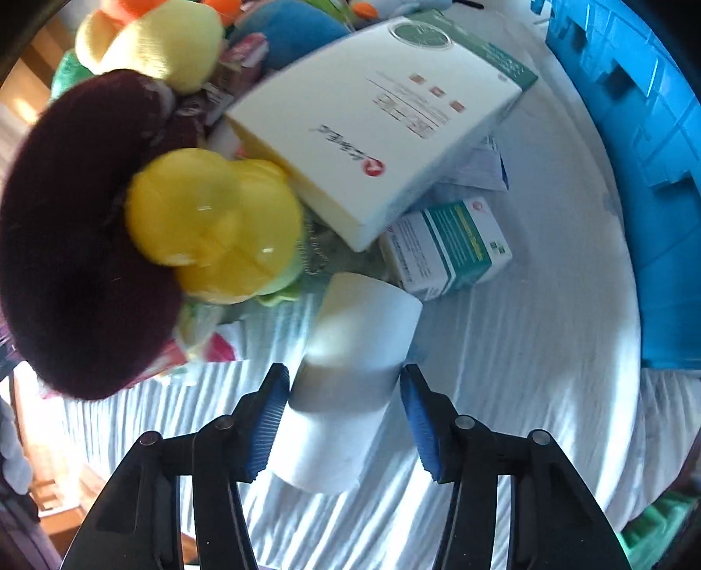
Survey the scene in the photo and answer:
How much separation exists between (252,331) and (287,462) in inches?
3.31

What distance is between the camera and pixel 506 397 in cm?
13.3

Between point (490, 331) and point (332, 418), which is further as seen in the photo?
point (490, 331)

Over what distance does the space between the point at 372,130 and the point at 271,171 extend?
0.037 m

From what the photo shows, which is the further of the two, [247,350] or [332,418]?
[247,350]

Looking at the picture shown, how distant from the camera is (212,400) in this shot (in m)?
0.152

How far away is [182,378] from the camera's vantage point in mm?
117

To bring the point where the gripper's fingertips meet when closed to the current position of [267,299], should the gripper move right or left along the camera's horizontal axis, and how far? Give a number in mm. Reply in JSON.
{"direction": "left", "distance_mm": 45}

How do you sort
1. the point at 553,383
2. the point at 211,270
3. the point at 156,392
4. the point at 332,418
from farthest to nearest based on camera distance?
the point at 156,392
the point at 553,383
the point at 332,418
the point at 211,270

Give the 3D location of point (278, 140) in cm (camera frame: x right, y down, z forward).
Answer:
(-2.3, -5.4, 7.9)

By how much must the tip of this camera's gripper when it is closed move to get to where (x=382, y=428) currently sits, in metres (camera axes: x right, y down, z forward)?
(0.020, 0.036, 0.010)

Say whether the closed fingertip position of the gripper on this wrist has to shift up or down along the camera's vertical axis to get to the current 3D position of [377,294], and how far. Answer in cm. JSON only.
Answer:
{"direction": "up", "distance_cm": 3.8}

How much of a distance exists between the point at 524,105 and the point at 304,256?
0.851 ft

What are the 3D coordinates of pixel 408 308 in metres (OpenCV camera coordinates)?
(0.025, 0.003, 0.106)

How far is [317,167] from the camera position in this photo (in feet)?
0.257

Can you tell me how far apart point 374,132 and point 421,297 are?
83 mm

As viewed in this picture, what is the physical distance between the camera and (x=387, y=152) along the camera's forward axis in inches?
3.09

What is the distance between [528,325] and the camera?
0.456 feet

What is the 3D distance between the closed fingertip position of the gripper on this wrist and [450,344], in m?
0.061

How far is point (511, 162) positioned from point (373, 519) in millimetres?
269

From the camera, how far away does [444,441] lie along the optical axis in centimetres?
6.8

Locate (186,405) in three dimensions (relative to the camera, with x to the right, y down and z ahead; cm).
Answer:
(-10.9, 7.3, 15.3)

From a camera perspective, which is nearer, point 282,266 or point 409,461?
point 282,266

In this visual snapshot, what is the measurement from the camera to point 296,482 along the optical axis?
94 mm

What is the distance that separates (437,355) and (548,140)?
0.218m

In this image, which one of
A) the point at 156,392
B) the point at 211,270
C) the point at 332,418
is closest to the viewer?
the point at 211,270

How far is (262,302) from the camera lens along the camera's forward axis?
15.1cm
